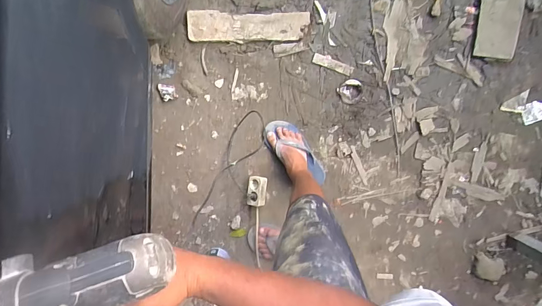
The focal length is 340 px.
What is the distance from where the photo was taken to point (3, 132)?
0.392 metres

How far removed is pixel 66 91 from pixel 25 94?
2.75 inches

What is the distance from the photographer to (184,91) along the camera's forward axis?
123.1 centimetres

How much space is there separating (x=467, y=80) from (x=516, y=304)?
935mm

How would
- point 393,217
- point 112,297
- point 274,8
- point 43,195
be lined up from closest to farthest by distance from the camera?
point 112,297 < point 43,195 < point 274,8 < point 393,217

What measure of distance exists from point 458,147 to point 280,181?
68.6 cm

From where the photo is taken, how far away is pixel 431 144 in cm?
128.3

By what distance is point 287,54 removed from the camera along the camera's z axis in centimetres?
122.2

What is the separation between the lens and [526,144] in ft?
4.160

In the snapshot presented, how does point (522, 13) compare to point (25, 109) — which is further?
point (522, 13)

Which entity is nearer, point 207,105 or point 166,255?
point 166,255

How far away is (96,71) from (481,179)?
1.348 m

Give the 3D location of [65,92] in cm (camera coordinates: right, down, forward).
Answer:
(-29.0, -8.4, 48.1)

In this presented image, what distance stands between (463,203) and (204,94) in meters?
1.065

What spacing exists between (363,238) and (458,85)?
0.672m

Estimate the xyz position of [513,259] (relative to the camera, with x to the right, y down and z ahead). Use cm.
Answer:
(98.4, 43.4, 138.8)

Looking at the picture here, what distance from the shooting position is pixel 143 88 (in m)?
0.789

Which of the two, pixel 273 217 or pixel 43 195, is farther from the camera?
pixel 273 217

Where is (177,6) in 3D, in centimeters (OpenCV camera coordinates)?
(-28.5, -44.6, 104.5)

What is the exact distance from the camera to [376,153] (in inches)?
51.01

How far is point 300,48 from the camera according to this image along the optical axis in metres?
1.219

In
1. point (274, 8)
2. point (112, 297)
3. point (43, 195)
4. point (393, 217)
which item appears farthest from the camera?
point (393, 217)

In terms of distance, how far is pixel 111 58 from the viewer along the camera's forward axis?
597 millimetres
